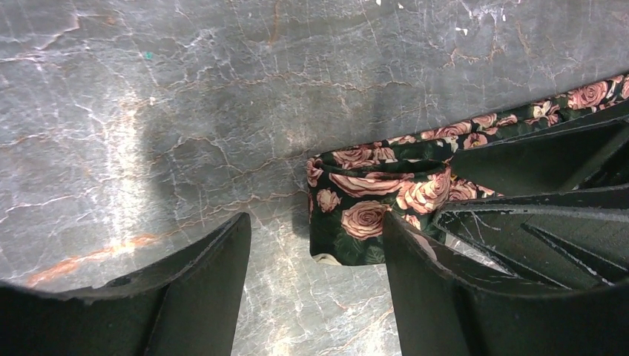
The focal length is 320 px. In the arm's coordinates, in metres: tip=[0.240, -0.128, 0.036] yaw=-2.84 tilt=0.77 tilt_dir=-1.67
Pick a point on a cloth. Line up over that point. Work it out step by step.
Cloth: pixel (387, 174)
Where the gripper would land: (309, 214)
Gap right in the image ≈ 0.032 m
Gap up in the image ≈ 0.020 m
Image right, in the arm's axes = (cos(yaw), sin(yaw)) = (cos(-2.84), sin(-2.84)) = (-0.955, -0.297)
Image up, in the arm's axes = (-sin(yaw), cos(yaw)) = (0.297, -0.955)
Move = gap right × image right + gap up × image up = 0.032 × (-0.955, -0.297) + 0.020 × (0.297, -0.955) = (-0.025, -0.029) m
New position = tip + move = (0.240, -0.128) + (-0.025, -0.029) = (0.215, -0.157) m
Length of the move = √((-0.025)² + (-0.029)²) = 0.038 m
Lined up before the move (within 0.02 m)? 0.038 ≥ 0.02, so no
